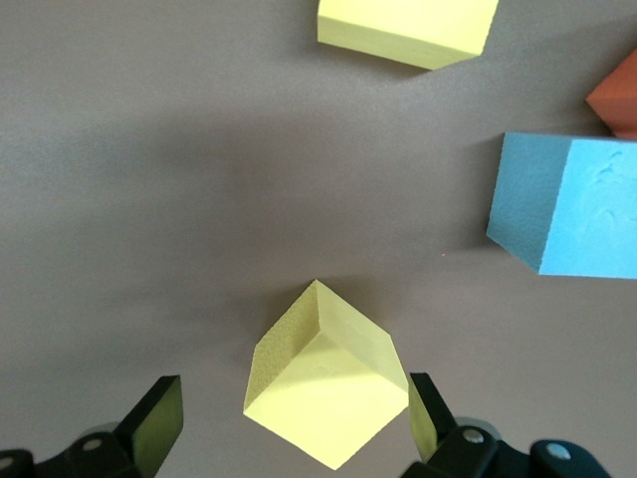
Input: Work out which of the blue cube @ (568, 205) and the yellow cube @ (324, 394) is closer to the camera.
A. the yellow cube
B. the blue cube
Output: B.
Input: Work out which of the point at (47, 29) and the point at (473, 287) is closer to the camera.
A. the point at (473, 287)
B. the point at (47, 29)
Output: B.
Input: Work out which of the point at (496, 420) and the point at (249, 271) is closer to the camera.
A. the point at (249, 271)
B. the point at (496, 420)
Output: A.
Input: How far does the point at (268, 285) lie from the point of view of this shot?
A. 23 centimeters
B. 11 centimeters
Output: A.
Input: What distance separates the point at (348, 222) from the camera?
A. 22 centimeters
B. 6 centimeters
C. 42 centimeters
D. 12 centimeters
Output: A.
